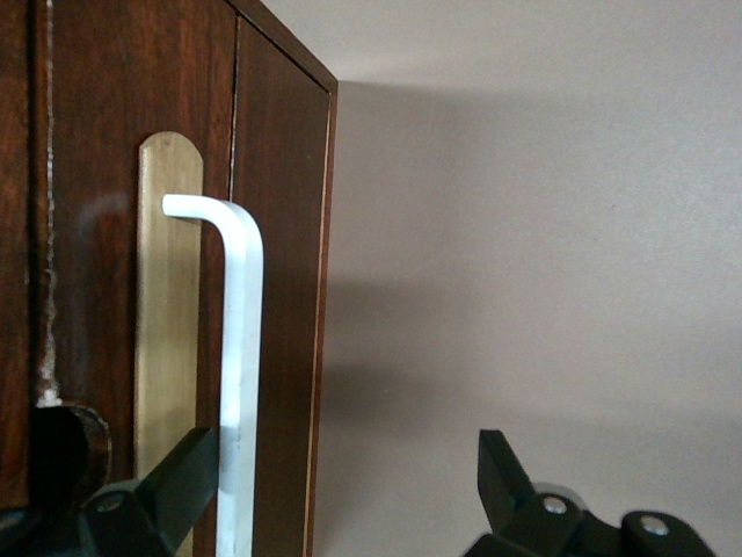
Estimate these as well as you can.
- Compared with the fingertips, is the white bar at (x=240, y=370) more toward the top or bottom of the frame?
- The white bar at (x=240, y=370) is closer to the top edge than the fingertips.
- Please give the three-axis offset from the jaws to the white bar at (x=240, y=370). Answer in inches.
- The TCP reaches the white bar at (x=240, y=370) after a tool-frame translation of 1.3 inches left, 1.4 inches up and 0.7 inches back.
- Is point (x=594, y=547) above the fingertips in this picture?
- No.
